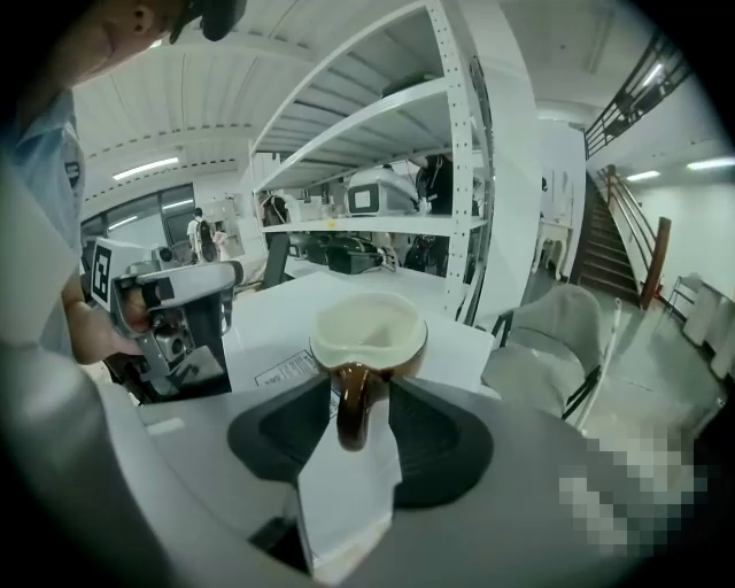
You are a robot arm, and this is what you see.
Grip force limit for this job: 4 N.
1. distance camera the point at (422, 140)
Roughly 72.7 centimetres
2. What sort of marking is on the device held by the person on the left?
A black-and-white square marker
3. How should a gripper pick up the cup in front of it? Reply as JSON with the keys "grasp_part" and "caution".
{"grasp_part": "handle", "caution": "close gently and keep the cup level so it doesn't slip or chip"}
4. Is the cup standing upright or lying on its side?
Upright
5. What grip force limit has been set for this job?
4 N
